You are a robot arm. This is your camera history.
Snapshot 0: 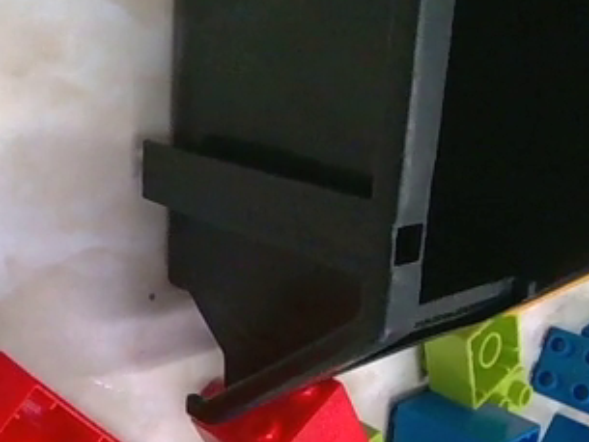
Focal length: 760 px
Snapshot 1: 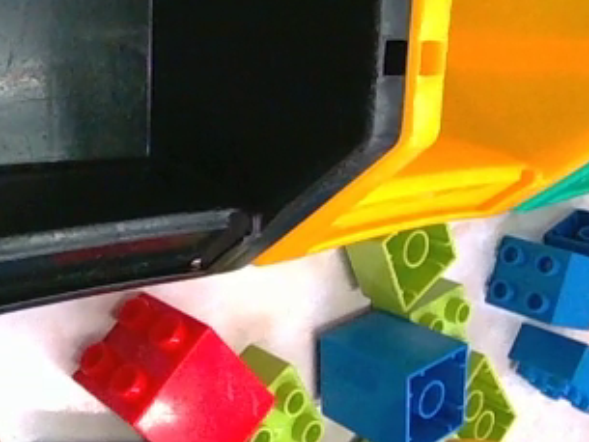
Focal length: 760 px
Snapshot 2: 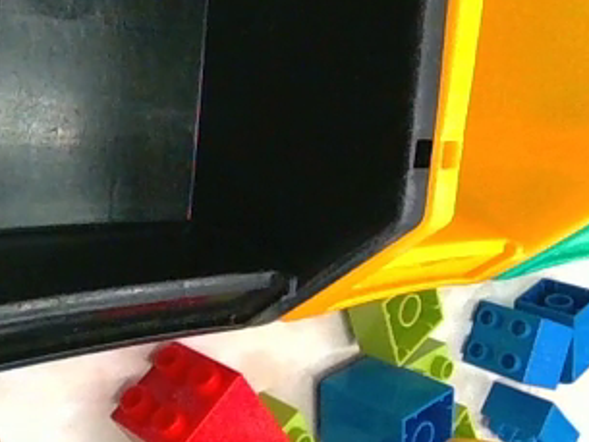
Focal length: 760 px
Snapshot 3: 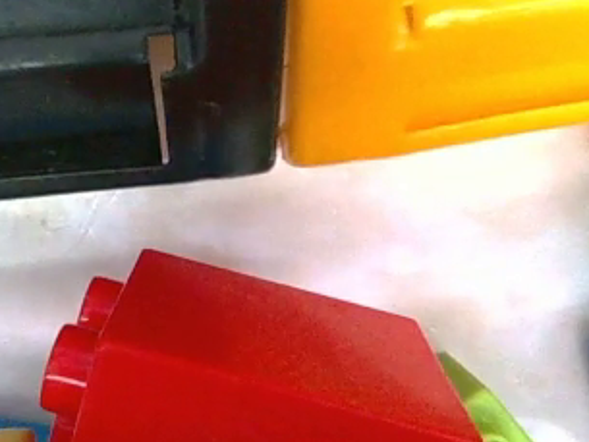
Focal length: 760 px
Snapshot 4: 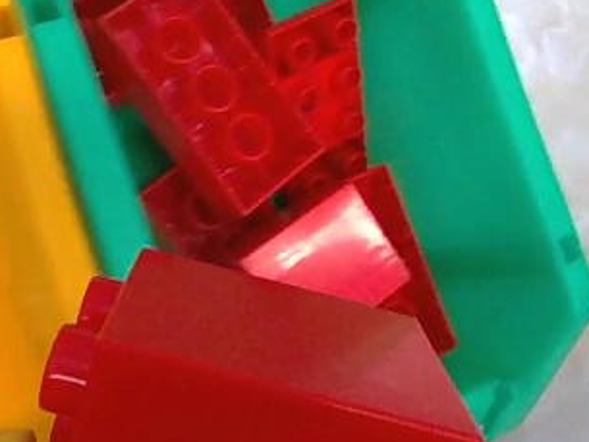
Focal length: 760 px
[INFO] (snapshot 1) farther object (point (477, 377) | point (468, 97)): point (477, 377)
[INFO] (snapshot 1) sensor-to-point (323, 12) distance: 16 cm
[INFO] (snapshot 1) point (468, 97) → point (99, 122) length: 14 cm
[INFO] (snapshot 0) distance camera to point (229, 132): 17 cm
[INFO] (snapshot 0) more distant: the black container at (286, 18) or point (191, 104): point (191, 104)
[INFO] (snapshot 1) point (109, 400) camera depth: 19 cm
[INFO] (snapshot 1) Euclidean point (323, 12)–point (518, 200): 13 cm
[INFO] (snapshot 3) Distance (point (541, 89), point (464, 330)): 6 cm
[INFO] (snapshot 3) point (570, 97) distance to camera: 11 cm
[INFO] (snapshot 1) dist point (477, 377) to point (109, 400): 17 cm
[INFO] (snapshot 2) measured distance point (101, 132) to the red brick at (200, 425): 9 cm
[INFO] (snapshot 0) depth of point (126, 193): 18 cm
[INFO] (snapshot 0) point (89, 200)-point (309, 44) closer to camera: point (309, 44)
